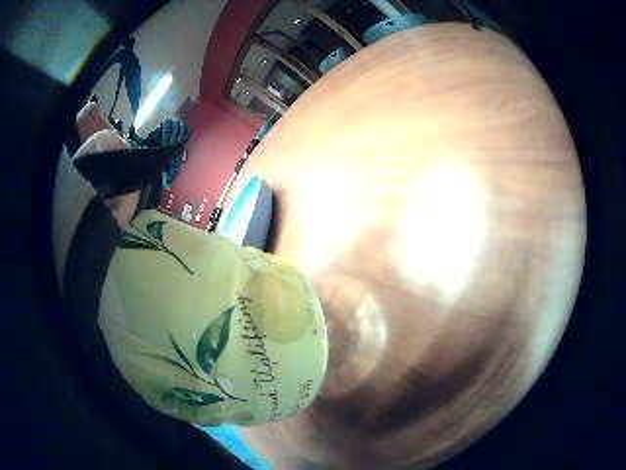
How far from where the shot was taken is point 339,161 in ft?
0.335

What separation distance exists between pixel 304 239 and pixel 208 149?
97.74 inches

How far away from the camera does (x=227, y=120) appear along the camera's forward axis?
163.9cm

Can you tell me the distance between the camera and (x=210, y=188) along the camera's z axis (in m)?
1.794

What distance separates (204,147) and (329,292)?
8.399 feet

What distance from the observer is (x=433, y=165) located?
4.7cm

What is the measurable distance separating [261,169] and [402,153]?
330mm

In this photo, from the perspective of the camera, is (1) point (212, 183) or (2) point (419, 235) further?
(1) point (212, 183)

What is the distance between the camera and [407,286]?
41 millimetres

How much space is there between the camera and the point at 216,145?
5.524 ft

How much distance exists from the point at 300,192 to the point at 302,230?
0.138 ft

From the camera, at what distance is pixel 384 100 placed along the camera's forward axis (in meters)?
0.088

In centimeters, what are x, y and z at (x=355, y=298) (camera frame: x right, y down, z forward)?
(1.5, 2.9, 5.4)

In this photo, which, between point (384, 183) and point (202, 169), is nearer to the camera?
point (384, 183)

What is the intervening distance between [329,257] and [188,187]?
2.568 meters

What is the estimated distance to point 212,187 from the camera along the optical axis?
1.795m

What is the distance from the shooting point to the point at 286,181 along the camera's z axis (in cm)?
16.7

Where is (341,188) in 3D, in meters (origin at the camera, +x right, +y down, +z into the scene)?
(0.014, -0.023, 0.088)

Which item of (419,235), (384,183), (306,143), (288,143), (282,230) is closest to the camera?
(419,235)

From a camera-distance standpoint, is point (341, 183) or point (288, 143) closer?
point (341, 183)

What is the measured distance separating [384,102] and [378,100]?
12mm

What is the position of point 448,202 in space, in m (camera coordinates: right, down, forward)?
(0.045, -0.008, 0.039)

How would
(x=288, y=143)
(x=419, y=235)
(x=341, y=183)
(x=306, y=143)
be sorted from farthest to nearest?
(x=288, y=143), (x=306, y=143), (x=341, y=183), (x=419, y=235)
